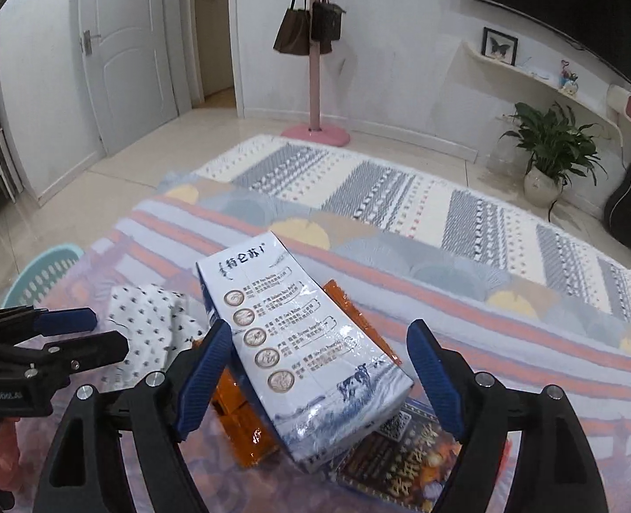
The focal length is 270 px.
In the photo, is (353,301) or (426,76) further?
(426,76)

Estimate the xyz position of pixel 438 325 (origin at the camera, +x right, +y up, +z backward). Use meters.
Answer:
(0.085, -0.048, -0.170)

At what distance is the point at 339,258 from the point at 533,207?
4.292ft

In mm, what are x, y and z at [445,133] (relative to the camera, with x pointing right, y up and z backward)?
(694, 662, -1230)

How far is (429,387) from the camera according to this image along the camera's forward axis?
0.082 m

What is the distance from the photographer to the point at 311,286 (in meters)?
0.139

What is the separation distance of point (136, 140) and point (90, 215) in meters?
1.022

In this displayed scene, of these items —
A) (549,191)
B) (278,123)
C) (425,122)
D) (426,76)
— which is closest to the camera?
(549,191)

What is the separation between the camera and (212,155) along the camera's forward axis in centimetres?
126.5

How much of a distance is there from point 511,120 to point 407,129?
596 mm

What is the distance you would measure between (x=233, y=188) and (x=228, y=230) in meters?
0.076

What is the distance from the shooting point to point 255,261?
15.7 cm

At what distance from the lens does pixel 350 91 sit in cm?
130.2

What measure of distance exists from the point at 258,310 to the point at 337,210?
162 millimetres

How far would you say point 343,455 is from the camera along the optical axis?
0.103 metres

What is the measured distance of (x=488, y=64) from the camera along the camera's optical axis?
85.4 centimetres

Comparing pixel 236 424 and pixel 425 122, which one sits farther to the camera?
pixel 425 122

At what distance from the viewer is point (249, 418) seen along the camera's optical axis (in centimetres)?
12.5

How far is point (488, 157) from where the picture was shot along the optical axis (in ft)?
3.870

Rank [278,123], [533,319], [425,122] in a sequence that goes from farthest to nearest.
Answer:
[278,123]
[425,122]
[533,319]

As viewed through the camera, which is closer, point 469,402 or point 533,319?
point 469,402

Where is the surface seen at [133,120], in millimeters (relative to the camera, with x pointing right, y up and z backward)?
(-1389, 1030, -1525)

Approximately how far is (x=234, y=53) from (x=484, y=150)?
64.94 inches
